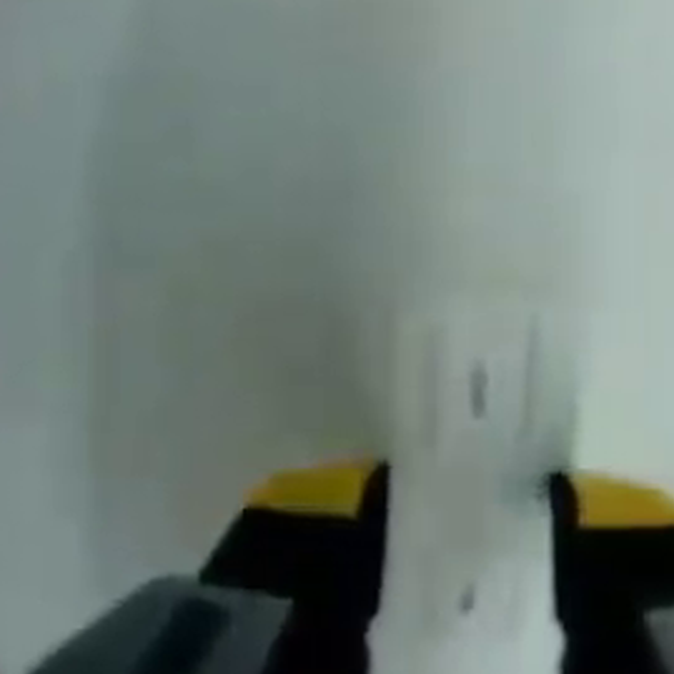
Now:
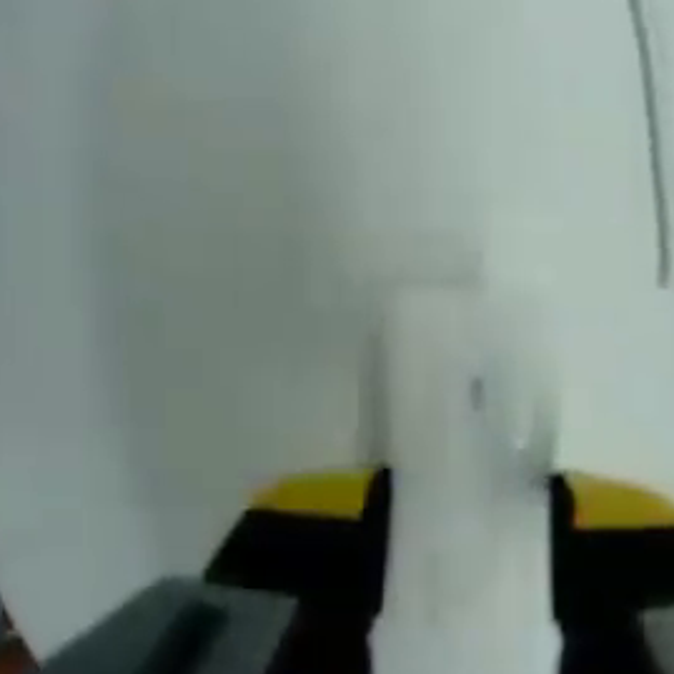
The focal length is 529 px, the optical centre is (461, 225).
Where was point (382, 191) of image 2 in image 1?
[530, 371]
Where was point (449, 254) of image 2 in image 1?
[591, 459]
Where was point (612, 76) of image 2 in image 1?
out of view
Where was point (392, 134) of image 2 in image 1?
[560, 300]
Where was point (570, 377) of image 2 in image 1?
out of view
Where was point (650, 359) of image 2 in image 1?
out of view
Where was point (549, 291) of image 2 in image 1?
out of view
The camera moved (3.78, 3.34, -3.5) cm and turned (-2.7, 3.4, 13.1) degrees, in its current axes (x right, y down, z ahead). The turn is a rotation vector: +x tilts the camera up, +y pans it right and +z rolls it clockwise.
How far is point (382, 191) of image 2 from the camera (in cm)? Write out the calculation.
In image 1: (530, 371)
Lens distortion: small
Without the rotation = (530, 371) rotated by (2.7, -3.4, -13.1) degrees = (526, 328)
Disparity in x = 526 − 382 = 144 px
Pixels from centre = 526 − 461 = 65 px
Depth = (focal length × move right − pixels from centre × move ahead) / disparity = (529 × 3.78 − 65 × (-3.5)) / 144 = (1999.62 − (-227.5)) / 144 = 2227.12 / 144 = 15.5 cm
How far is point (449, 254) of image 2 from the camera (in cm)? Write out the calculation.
In image 1: (591, 459)
Lens distortion: too large to triangulate
Depth ≈ 15.1 cm
